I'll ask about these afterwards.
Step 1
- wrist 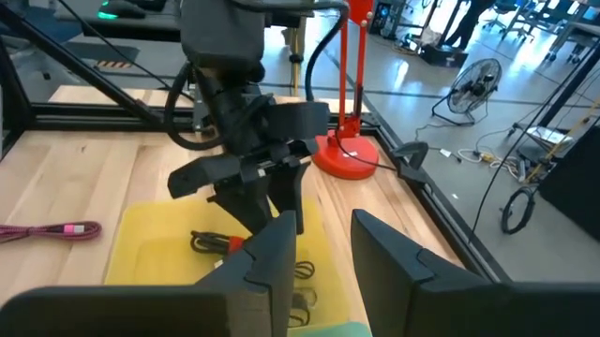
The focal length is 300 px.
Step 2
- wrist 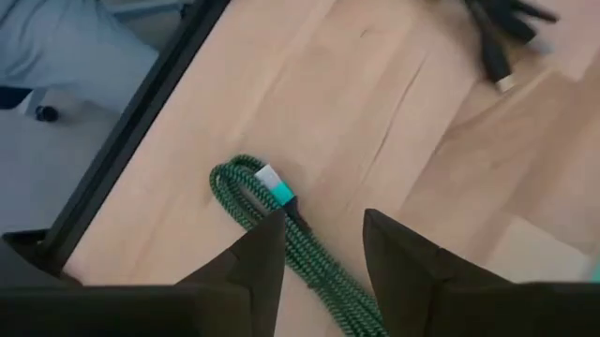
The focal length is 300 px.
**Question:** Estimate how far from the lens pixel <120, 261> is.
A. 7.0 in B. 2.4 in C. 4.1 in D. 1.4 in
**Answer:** A

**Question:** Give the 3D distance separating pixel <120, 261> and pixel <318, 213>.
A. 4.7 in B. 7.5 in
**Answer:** A

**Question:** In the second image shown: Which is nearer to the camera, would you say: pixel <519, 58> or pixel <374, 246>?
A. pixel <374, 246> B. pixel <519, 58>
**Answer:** A

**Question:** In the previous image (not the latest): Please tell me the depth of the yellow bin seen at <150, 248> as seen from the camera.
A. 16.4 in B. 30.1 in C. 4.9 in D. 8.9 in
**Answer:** A

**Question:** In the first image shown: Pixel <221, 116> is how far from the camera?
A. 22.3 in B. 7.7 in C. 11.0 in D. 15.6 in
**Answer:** C

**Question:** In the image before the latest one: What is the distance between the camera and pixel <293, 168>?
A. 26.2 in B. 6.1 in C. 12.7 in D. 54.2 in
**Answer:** C

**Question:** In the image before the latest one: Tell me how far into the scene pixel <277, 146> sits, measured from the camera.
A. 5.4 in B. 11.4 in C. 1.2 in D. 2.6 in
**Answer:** B

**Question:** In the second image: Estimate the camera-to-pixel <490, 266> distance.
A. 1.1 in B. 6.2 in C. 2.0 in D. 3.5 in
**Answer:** B

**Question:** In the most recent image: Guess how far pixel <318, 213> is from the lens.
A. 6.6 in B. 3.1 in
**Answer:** A

